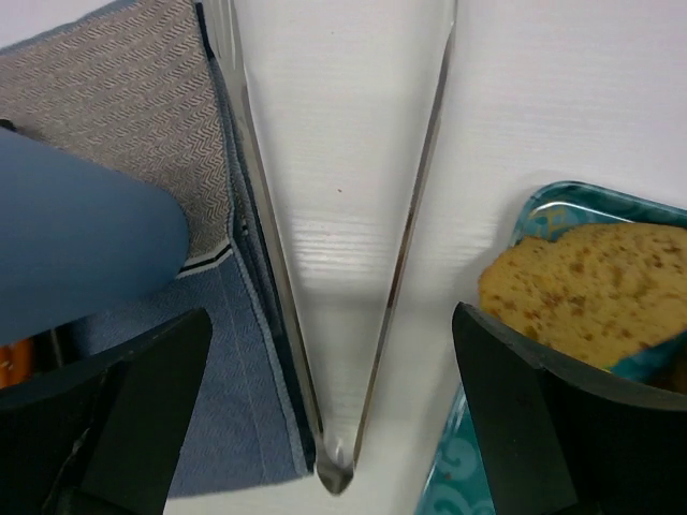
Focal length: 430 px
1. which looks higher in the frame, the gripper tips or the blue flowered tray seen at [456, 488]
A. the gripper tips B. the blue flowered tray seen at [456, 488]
A
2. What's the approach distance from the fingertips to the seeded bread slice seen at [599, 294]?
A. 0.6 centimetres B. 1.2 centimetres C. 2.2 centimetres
C
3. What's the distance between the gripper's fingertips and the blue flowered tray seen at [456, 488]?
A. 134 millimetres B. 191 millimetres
A
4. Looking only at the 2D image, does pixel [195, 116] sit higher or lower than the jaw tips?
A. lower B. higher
B
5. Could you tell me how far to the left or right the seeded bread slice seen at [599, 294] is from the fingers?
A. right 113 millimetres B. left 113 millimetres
A
